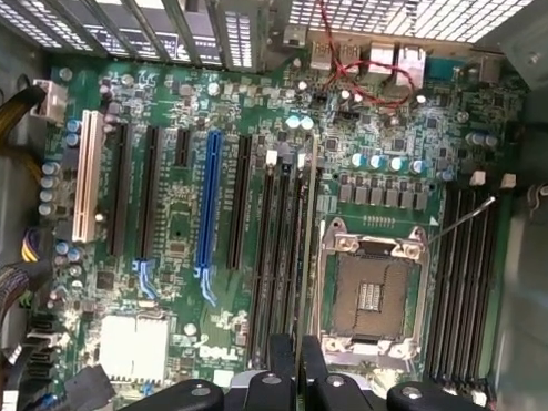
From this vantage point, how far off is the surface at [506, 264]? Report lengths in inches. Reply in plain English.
The estimated depth of the surface at [506, 264] from the camera is 12.1 in.
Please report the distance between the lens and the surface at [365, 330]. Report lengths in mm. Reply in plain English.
The surface at [365, 330] is at a depth of 300 mm.
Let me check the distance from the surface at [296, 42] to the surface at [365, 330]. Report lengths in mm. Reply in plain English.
In the real scene, the surface at [296, 42] and the surface at [365, 330] are separated by 195 mm, point to point.
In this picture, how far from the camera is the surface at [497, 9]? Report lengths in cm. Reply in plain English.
The surface at [497, 9] is at a depth of 21.7 cm.
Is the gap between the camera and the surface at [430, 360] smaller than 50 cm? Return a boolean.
True
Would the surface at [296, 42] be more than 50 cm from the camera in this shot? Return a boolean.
False
